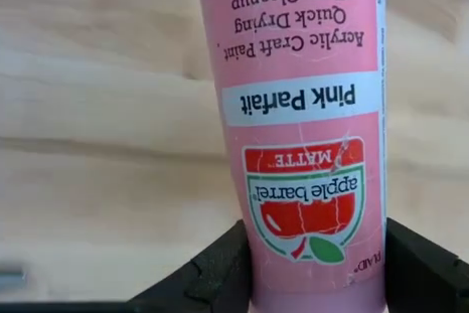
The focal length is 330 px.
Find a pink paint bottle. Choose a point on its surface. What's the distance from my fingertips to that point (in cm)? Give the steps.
Where the fingertips would meet: pixel (311, 232), depth ≈ 11.0 cm
Pink paint bottle: pixel (304, 142), depth ≈ 7.0 cm
Forward = object depth − fingertip depth = 7.0 − 11.0 = -4.0 cm
Right of the fingertips ≈ -0.5 cm
Down from the fingertips ≈ -2.6 cm
Total distance = √(forward² + right² + down²) = √((-4.0)² + (-0.5)² + (-2.6)²) = 4.8 cm
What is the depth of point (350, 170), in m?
0.073
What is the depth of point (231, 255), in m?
0.077
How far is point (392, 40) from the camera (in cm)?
19.1
